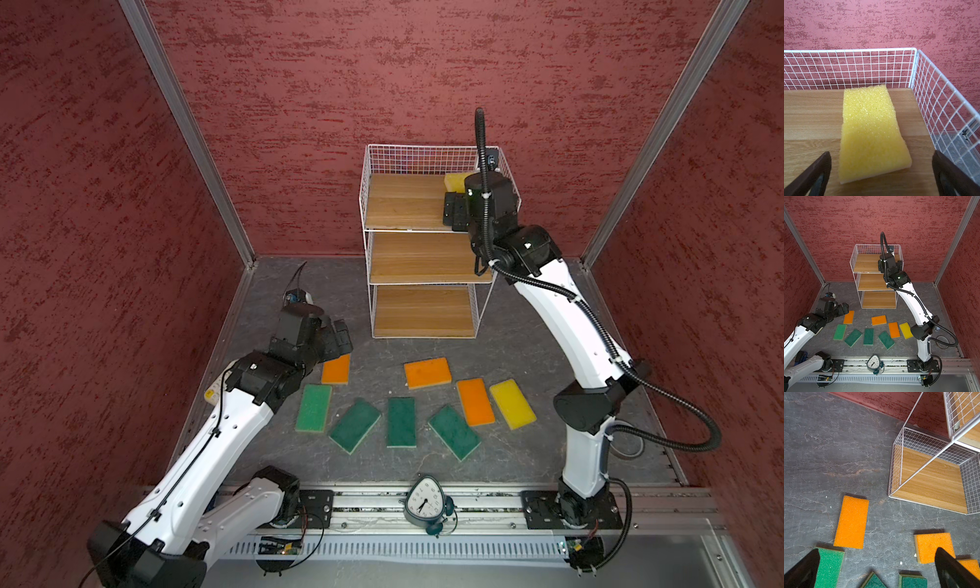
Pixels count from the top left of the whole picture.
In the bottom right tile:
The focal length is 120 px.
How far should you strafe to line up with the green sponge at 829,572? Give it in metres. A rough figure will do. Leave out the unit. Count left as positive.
0.10
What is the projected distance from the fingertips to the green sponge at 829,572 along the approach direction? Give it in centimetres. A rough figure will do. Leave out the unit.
9
